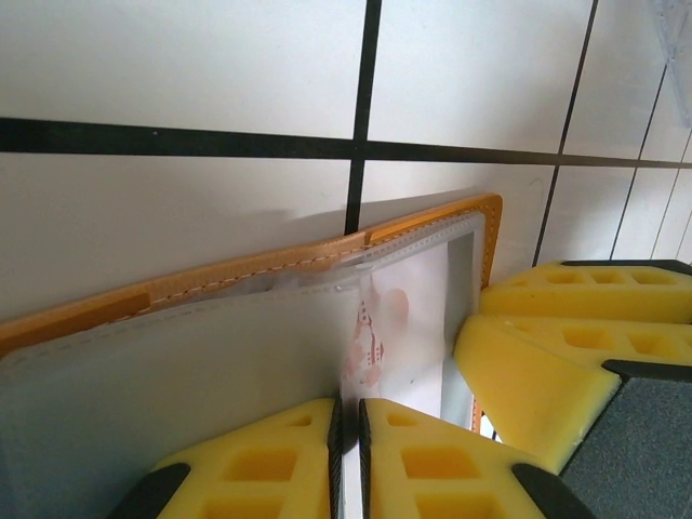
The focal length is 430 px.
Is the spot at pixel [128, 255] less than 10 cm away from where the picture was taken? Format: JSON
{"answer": true}

